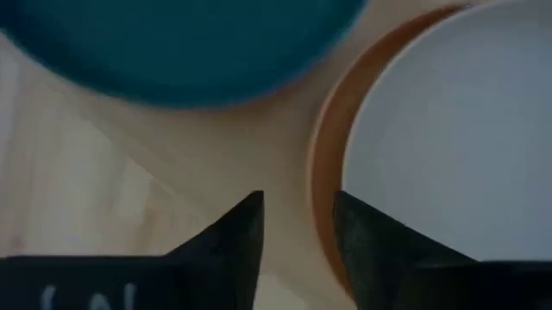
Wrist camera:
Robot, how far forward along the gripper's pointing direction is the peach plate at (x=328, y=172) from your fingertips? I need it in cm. 4.0 cm
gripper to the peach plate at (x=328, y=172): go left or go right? right
